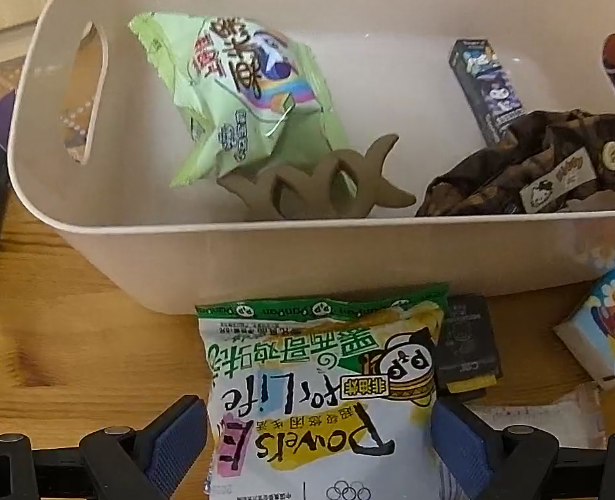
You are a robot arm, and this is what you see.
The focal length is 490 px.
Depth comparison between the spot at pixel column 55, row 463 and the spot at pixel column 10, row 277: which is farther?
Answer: the spot at pixel column 10, row 277
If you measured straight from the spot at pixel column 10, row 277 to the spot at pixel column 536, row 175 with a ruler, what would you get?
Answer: 282 millimetres
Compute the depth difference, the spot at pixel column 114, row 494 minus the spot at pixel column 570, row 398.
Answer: -133 millimetres
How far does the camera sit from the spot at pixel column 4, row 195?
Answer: 260 millimetres
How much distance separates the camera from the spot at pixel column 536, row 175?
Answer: 210 millimetres
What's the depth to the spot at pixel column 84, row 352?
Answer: 223 millimetres
